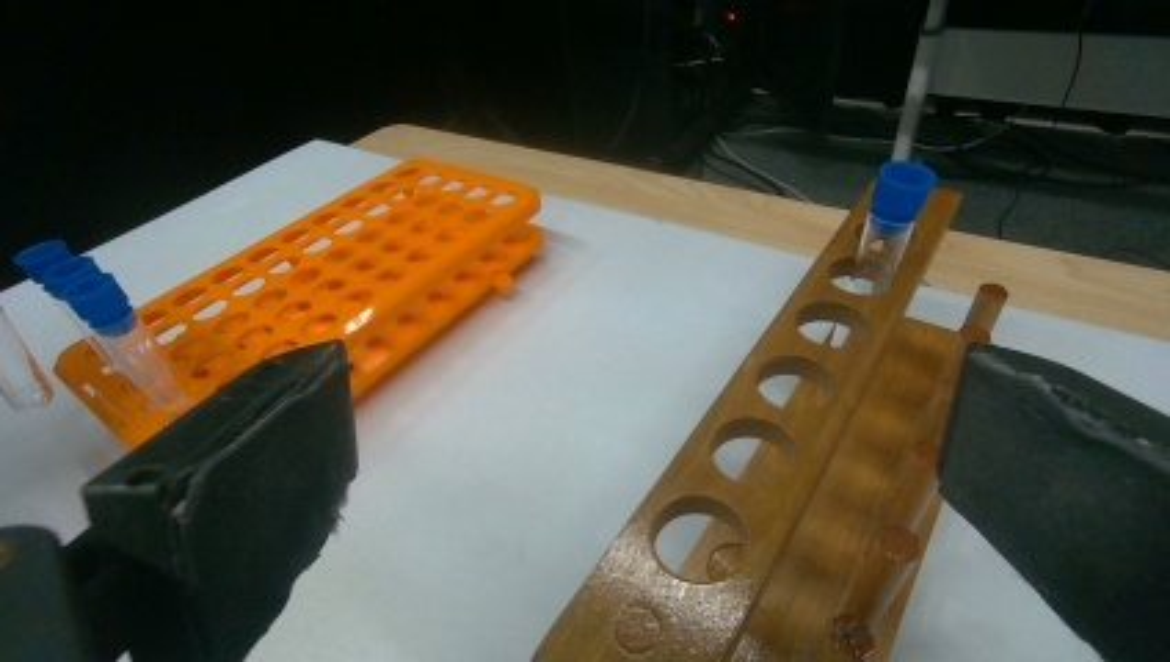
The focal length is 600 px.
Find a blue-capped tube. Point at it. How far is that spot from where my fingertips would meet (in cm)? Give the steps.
Where the fingertips would meet: at (631, 365), depth: about 11.2 cm
Blue-capped tube: at (95, 296), depth: about 20.6 cm
Forward = object depth - fingertip depth = 20.6 - 11.2 = 9.4 cm
Right of the fingertips: about -17.8 cm
Down from the fingertips: about -1.8 cm
Total distance = sqrt(forward^2 + right^2 + down^2) = sqrt(9.4^2 + (-17.8)^2 + (-1.8)^2) = 20.2 cm
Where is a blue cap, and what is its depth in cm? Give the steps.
Position in the image: (909, 180)
Edge pixels: (885, 220), (914, 164)
Span in the image = sqrt((914 - 885)^2 + (220 - 164)^2) = 63 px
Real span: about 2.0 cm
Depth = focal length * real span / span in the image = 600 * 2.0 / 63 = 19.0 cm
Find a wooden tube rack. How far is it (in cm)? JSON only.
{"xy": [807, 564], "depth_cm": 20.7}
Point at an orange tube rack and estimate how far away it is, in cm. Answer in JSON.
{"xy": [371, 271], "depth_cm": 31.8}
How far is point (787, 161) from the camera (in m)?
1.793
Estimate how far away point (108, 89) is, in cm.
92.2
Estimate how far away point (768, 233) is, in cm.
42.6
